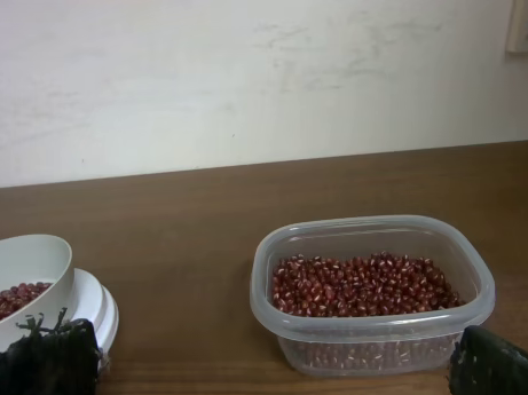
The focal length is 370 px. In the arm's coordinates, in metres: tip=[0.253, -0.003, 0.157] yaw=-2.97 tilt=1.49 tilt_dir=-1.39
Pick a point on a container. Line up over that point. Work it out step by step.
Container: pixel (396, 344)
Spot straight below the gripper: below the image
Offset right in the image ≈ 0.060 m
Offset up in the image ≈ 0.096 m
Image right, in the arm's axes = (cos(yaw), sin(yaw)) = (cos(-2.97), sin(-2.97)) = (-0.985, -0.171)
Image up, in the arm's axes = (-sin(yaw), cos(yaw)) = (0.171, -0.985)
Move = offset right × image right + offset up × image up = 0.060 × (-0.985, -0.171) + 0.096 × (0.171, -0.985) = (-0.043, -0.105) m
New position = tip + move = (0.253, -0.003) + (-0.043, -0.105) = (0.210, -0.108) m
Distance to move = √((-0.043)² + (-0.105)²) = 0.113 m
Lined up already (within 0.02 m)? 0.113 ≥ 0.02, so no
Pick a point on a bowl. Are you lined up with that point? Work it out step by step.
Bowl: pixel (30, 258)
Spot straight below the gripper: below the image
Offset right in the image ≈ -0.234 m
Offset up in the image ≈ 0.193 m
Image right, in the arm's axes = (cos(yaw), sin(yaw)) = (cos(-2.97), sin(-2.97)) = (-0.985, -0.171)
Image up, in the arm's axes = (-sin(yaw), cos(yaw)) = (0.171, -0.985)
Move = offset right × image right + offset up × image up = -0.234 × (-0.985, -0.171) + 0.193 × (0.171, -0.985) = (0.263, -0.150) m
New position = tip + move = (0.253, -0.003) + (0.263, -0.150) = (0.516, -0.153) m
Distance to move = √(0.263² + (-0.150)²) = 0.303 m
Lined up (within 0.02 m)? 0.303 ≥ 0.02, so no
